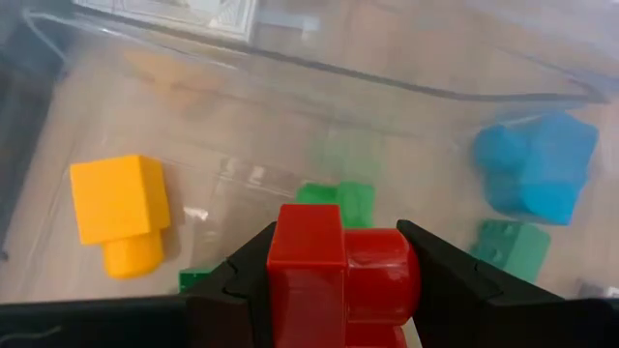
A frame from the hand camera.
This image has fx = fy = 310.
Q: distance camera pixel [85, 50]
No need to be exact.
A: Approximately 7 in
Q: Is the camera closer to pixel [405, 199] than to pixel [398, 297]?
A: No
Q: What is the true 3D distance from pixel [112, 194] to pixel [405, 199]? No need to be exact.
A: Approximately 6 in
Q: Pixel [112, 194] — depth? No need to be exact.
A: Approximately 6 in
